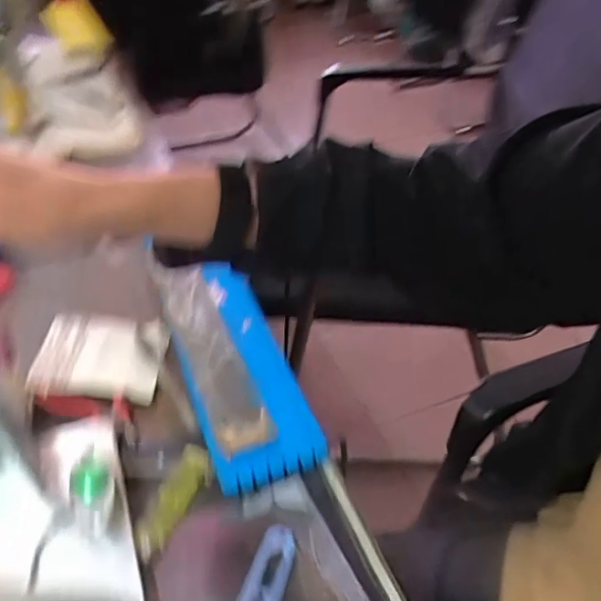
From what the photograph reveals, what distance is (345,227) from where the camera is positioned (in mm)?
397

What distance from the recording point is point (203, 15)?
1326 mm

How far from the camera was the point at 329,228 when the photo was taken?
397 mm

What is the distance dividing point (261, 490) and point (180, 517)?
58 millimetres

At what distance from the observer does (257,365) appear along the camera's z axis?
468mm

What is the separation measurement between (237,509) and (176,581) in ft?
0.197

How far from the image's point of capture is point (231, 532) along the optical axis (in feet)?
1.242

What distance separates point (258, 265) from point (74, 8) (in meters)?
0.934

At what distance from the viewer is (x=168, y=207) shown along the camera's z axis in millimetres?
362

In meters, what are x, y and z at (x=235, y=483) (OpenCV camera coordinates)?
(-0.046, 0.129, 0.399)

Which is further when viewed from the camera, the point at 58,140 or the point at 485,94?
the point at 485,94

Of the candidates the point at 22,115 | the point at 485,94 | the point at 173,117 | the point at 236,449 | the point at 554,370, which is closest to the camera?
the point at 236,449

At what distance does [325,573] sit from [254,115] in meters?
1.798

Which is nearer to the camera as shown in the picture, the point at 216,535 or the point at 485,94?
the point at 216,535

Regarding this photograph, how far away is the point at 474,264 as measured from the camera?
450mm

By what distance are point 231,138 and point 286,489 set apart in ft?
6.018

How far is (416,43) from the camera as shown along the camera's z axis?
7.190 ft

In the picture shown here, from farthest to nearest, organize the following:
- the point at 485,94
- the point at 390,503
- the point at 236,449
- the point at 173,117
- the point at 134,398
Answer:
the point at 485,94 > the point at 173,117 > the point at 390,503 > the point at 134,398 > the point at 236,449

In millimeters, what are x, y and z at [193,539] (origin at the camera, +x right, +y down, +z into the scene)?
(-71, 158, 374)

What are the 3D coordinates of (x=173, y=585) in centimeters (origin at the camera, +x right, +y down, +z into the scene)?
(-7.9, 17.7, 35.3)

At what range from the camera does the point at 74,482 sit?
14.13 inches

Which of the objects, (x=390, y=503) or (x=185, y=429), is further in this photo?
(x=390, y=503)

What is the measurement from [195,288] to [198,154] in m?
1.632
